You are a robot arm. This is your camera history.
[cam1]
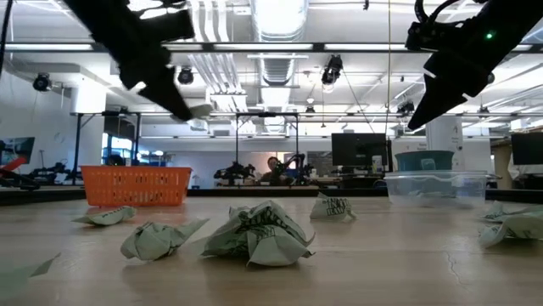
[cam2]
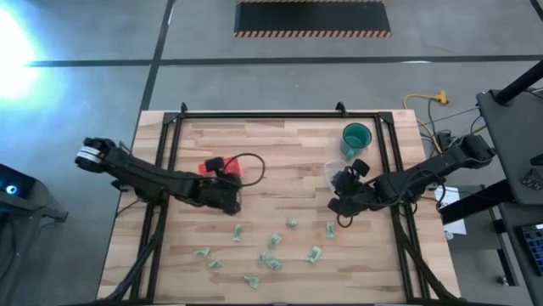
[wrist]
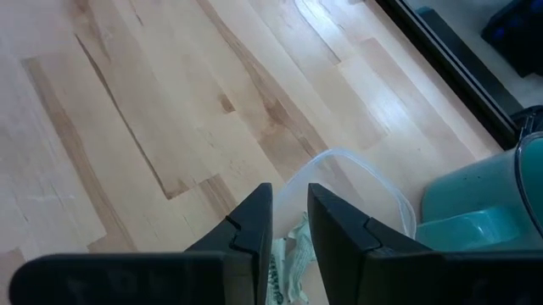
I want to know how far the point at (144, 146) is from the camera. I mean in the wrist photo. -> 214 mm
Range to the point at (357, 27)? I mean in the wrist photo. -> 346 mm
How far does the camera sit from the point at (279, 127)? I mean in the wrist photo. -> 256 mm
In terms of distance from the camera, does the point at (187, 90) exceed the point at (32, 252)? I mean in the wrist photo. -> yep
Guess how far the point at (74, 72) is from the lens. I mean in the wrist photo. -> 222 mm
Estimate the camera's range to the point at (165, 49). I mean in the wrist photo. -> 254 mm
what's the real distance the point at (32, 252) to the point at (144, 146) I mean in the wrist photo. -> 95 mm
